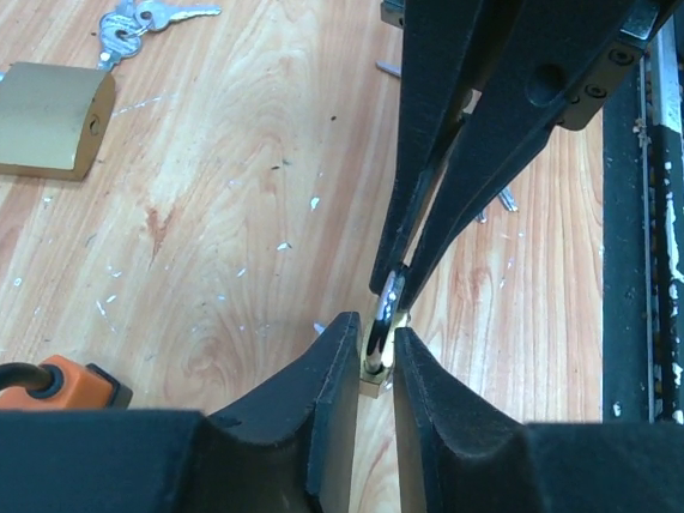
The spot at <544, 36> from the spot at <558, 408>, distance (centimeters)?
15.5 cm
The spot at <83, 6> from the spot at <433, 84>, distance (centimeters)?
25.1 cm
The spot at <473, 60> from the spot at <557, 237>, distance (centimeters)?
14.4 cm
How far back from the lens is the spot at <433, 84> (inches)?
4.8 in
